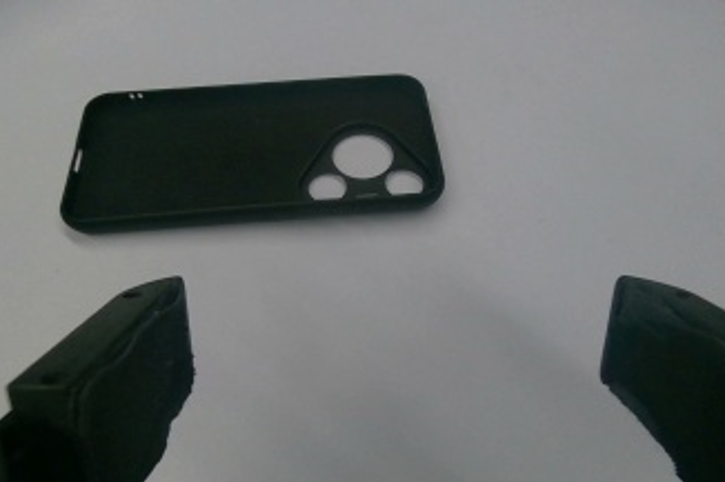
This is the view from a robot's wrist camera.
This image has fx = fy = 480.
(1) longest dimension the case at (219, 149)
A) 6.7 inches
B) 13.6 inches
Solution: A
